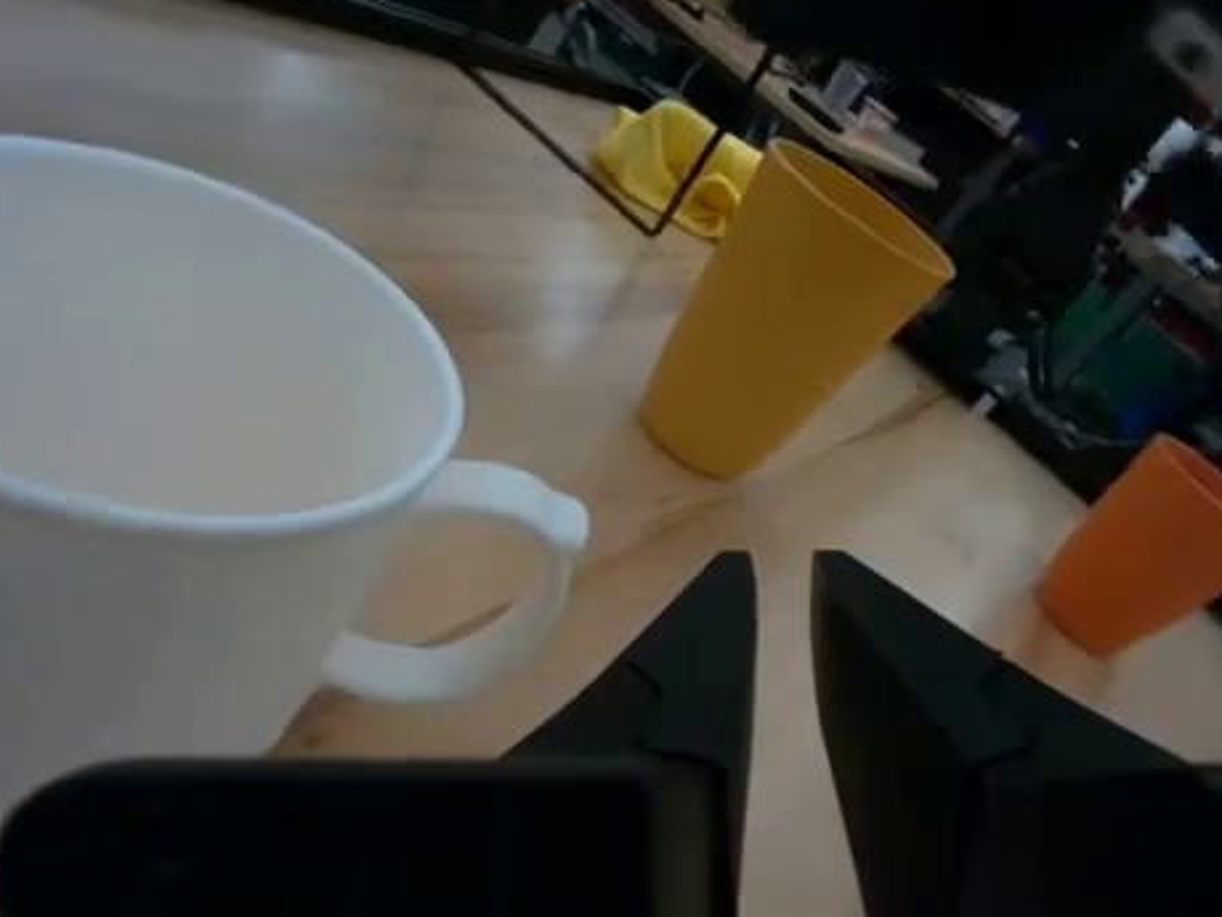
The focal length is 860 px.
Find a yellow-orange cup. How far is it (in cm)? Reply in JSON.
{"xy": [824, 269], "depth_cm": 29.8}
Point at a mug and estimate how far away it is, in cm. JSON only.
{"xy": [158, 384], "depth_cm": 16.0}
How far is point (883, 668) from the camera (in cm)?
7.4
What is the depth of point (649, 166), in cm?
60.3
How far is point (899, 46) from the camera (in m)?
0.180
